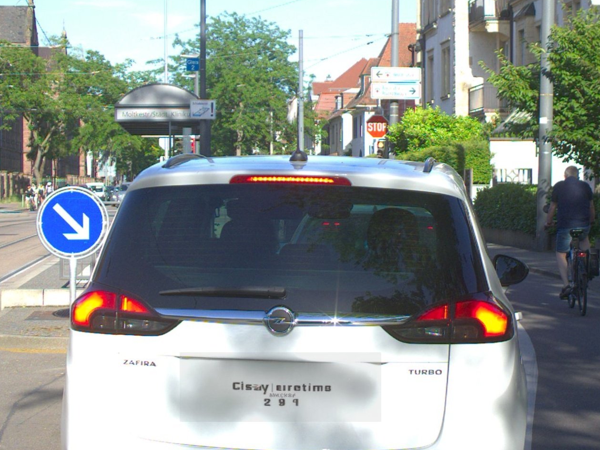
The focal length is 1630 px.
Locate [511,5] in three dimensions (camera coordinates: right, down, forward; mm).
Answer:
(8562, -8801, 66156)

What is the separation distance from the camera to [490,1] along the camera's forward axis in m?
65.8

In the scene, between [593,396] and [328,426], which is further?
[593,396]

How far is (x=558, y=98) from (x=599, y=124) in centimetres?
102

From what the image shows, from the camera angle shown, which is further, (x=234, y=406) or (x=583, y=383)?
(x=583, y=383)

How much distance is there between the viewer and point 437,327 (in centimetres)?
584

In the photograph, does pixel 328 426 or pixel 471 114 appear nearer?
pixel 328 426

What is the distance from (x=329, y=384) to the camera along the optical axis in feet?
19.5

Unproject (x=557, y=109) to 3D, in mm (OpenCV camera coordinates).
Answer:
(5461, -2436, 34650)

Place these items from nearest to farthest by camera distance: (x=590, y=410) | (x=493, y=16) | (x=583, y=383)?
(x=590, y=410)
(x=583, y=383)
(x=493, y=16)

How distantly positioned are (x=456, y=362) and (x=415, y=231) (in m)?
0.49

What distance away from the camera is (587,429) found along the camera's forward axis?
1060cm

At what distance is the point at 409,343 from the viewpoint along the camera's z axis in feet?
19.1

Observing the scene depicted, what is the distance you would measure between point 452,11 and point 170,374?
218 ft

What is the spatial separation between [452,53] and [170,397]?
66.5 m

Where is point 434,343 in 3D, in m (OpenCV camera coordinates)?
(0.47, 0.42, 5.75)

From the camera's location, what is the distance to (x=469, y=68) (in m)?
67.1

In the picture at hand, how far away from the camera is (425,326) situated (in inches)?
229

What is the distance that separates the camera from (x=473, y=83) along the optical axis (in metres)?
66.9

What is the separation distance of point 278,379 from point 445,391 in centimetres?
60

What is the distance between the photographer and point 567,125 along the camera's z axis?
3484 centimetres

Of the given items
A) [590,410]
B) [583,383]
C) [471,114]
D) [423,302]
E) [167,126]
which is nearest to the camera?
[423,302]

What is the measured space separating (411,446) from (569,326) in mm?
12584
